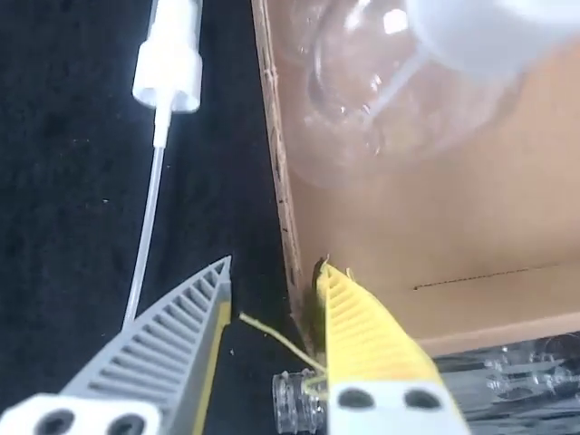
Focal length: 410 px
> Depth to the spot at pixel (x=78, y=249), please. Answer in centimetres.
15.7 cm
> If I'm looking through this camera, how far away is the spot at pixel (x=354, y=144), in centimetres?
16.2 cm
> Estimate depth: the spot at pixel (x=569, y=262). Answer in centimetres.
16.8 cm
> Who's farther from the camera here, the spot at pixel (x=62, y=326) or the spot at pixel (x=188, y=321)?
The spot at pixel (x=62, y=326)
